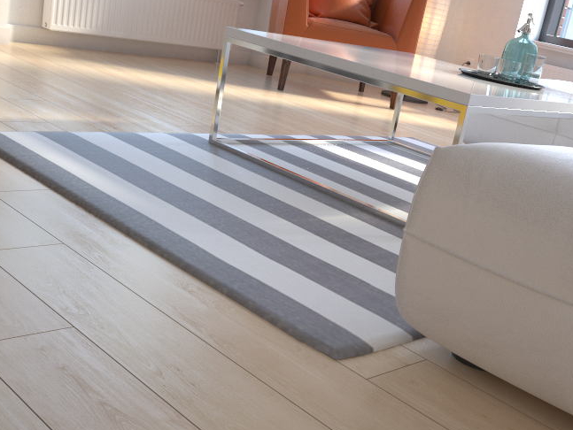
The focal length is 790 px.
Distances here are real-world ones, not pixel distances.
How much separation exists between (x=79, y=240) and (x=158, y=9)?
373 cm

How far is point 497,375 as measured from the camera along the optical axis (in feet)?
4.53

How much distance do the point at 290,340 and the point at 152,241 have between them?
20.3 inches

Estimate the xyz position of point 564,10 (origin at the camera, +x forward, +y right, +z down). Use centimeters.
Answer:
(586, 210, -154)

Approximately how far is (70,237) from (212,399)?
0.73 m

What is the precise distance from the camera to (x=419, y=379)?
1.42 m

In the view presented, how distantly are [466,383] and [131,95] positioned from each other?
2.69 meters

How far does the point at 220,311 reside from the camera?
155 cm

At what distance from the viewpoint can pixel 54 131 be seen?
2.77 m

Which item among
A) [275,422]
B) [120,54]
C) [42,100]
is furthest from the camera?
[120,54]

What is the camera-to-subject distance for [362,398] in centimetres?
131

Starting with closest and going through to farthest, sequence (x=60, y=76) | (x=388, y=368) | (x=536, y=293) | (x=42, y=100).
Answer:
1. (x=536, y=293)
2. (x=388, y=368)
3. (x=42, y=100)
4. (x=60, y=76)

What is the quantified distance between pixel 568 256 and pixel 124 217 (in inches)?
44.3

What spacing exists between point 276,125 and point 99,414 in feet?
8.86

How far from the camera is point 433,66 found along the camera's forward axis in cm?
299

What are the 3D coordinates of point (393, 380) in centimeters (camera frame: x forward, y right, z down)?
(139, 19, 30)

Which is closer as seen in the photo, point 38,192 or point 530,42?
point 38,192

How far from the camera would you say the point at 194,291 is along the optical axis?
1.63 m

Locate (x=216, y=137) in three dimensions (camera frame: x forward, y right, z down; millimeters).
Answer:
(3121, -273, -303)

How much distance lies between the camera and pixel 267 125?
3.68m

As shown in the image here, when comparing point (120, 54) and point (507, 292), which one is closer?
point (507, 292)

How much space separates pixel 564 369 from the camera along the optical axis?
1.26 meters

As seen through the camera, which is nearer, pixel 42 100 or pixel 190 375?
pixel 190 375
